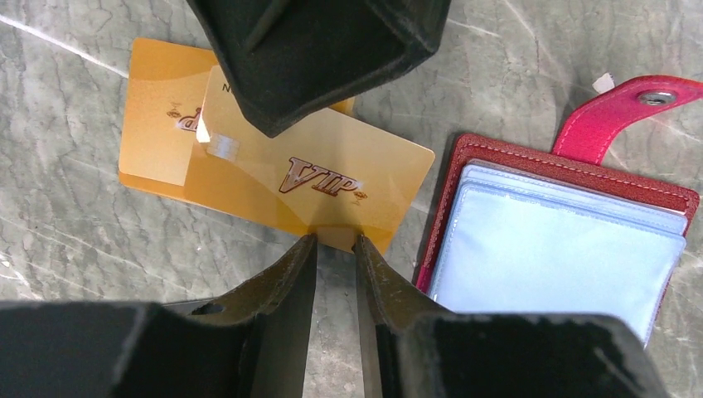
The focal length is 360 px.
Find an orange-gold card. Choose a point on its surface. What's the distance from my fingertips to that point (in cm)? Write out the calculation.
Where the fingertips would meet: at (335, 243), depth ≈ 14.9 cm
Orange-gold card: at (326, 180), depth ≈ 14.0 cm
Ahead = object depth − fingertip depth = 14.0 − 14.9 = -0.9 cm
Right of the fingertips ≈ -0.3 cm
Down from the fingertips ≈ -2.6 cm
Total distance = √(ahead² + right² + down²) = √((-0.9)² + (-0.3)² + (-2.6)²) = 2.8 cm
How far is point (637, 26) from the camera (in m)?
0.14
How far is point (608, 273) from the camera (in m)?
0.15
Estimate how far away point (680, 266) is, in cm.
15.6
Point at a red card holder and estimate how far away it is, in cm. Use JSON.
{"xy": [647, 94], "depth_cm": 11.3}
